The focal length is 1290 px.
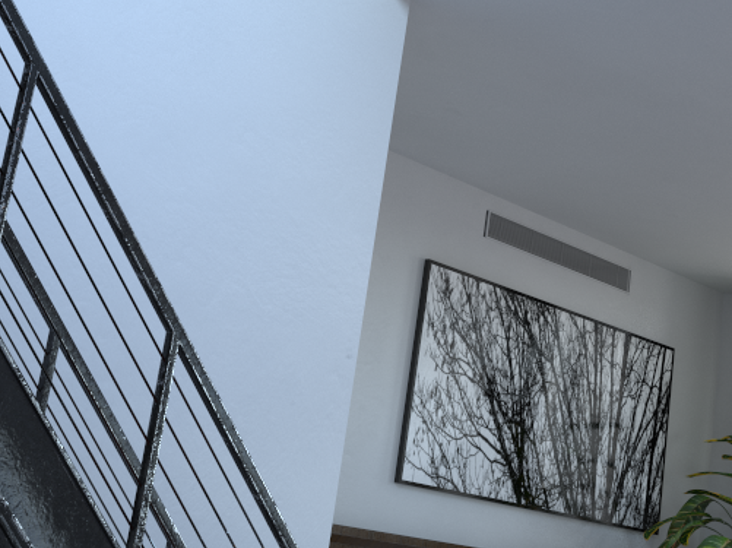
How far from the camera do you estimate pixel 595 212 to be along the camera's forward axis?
8.09m

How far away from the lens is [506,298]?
8039 mm

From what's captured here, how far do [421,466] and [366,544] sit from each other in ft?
1.95

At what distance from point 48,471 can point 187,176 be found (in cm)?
158

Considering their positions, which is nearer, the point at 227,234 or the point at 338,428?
the point at 227,234

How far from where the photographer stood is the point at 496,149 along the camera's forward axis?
7.08 m

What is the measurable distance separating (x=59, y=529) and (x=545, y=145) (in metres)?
4.38

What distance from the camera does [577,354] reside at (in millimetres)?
8526

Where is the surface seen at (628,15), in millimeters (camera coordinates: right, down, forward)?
(1022, -1007, 5054)

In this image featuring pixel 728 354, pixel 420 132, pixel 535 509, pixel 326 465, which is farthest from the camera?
pixel 728 354

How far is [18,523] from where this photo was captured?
2.93 metres

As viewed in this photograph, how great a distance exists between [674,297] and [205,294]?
570 centimetres

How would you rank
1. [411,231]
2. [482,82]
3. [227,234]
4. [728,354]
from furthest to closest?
[728,354], [411,231], [482,82], [227,234]

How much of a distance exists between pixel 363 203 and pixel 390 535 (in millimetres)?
2819

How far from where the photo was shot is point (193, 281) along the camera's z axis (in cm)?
437

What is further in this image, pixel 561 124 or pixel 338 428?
pixel 561 124

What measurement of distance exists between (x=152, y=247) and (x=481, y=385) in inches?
154

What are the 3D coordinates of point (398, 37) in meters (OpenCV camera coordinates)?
(0.13, -0.94, 5.12)

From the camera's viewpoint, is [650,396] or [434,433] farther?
[650,396]

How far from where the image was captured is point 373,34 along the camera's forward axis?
16.5ft

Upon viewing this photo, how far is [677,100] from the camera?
591 centimetres

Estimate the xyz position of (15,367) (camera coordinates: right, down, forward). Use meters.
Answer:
(-0.80, 0.21, 2.93)

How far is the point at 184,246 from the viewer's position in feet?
14.3
